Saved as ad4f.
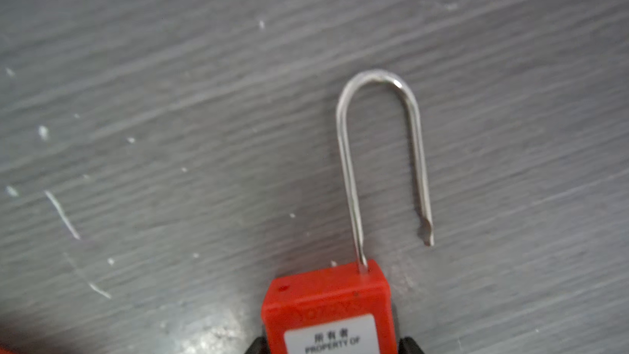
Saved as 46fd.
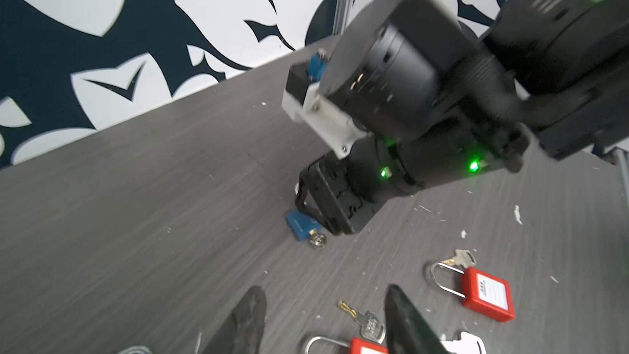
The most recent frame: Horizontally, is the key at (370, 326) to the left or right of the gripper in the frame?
right
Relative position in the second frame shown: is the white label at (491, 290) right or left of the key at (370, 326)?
right
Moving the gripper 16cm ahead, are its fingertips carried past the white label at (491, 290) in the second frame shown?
Yes
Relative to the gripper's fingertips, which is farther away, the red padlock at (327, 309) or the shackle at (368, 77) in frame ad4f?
shackle
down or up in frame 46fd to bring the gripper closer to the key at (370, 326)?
down
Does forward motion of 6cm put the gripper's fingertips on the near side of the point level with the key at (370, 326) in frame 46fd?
Yes
